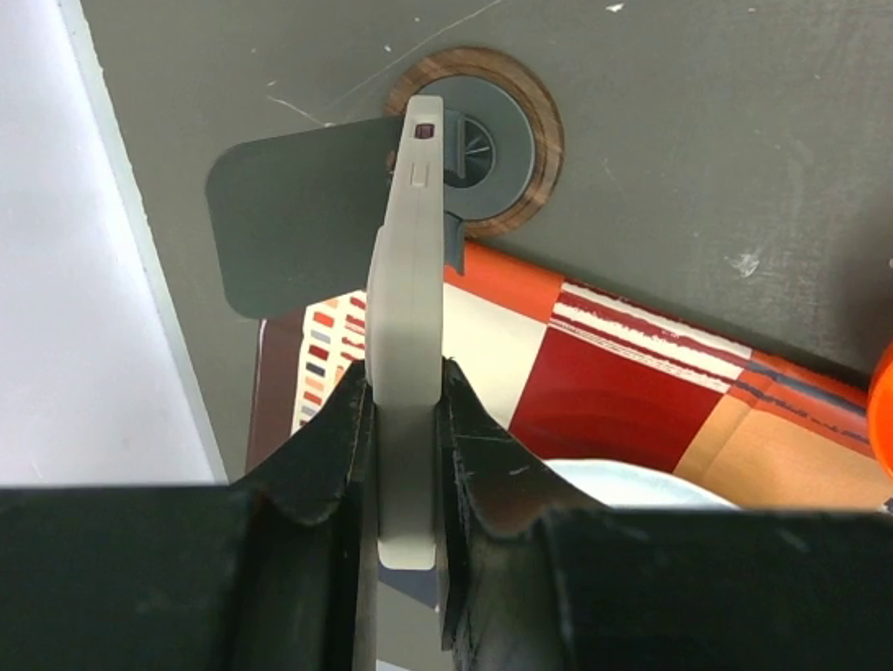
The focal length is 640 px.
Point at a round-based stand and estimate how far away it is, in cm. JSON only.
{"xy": [516, 135], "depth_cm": 29.8}
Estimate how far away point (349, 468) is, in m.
0.085
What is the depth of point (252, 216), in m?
0.221
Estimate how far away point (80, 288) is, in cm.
42.9
